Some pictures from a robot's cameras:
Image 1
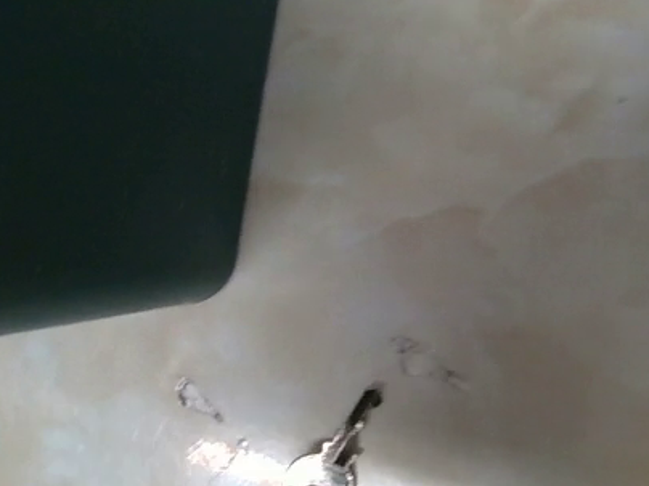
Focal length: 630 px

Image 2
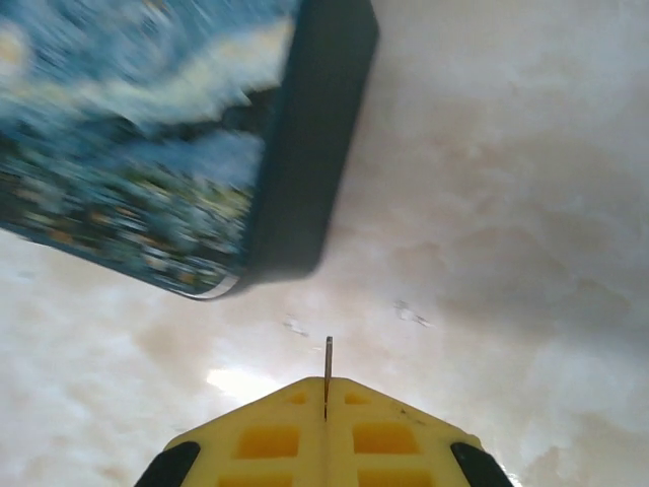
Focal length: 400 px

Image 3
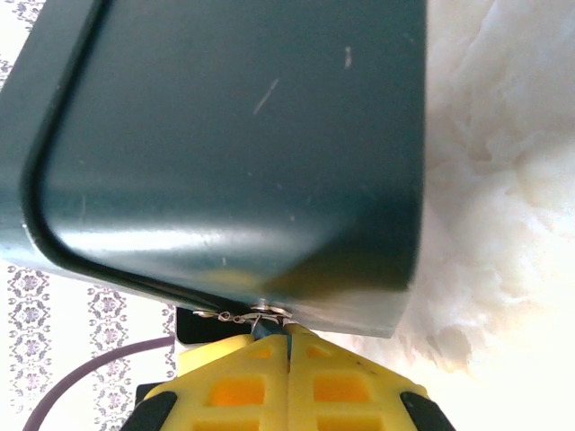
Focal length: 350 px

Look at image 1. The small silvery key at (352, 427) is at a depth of 4.9 in.
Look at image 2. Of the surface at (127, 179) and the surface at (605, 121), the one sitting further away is the surface at (605, 121).
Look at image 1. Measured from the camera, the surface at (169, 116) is 4.1 in away.
